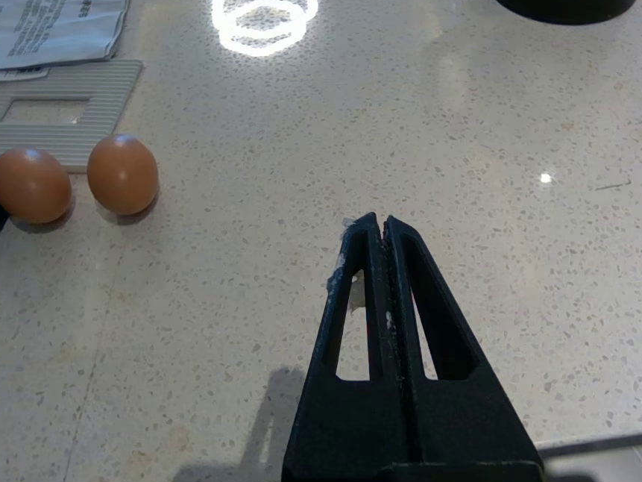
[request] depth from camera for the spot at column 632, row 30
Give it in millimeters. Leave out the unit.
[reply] 394
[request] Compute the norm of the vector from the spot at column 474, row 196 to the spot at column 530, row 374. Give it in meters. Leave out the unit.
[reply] 0.121
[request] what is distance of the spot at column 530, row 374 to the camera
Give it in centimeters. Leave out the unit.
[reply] 25.0
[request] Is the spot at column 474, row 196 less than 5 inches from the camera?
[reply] No
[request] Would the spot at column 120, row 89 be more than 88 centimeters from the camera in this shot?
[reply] No
